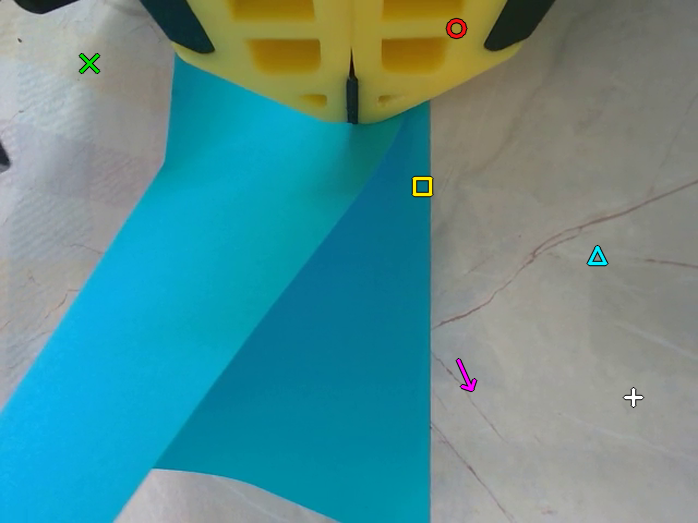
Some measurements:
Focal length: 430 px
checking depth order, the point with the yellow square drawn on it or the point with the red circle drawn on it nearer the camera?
The point with the red circle drawn on it

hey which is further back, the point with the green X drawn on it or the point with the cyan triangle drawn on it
The point with the green X drawn on it

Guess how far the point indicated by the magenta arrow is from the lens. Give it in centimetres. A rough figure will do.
8 cm

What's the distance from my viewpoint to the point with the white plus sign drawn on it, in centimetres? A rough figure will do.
6 cm

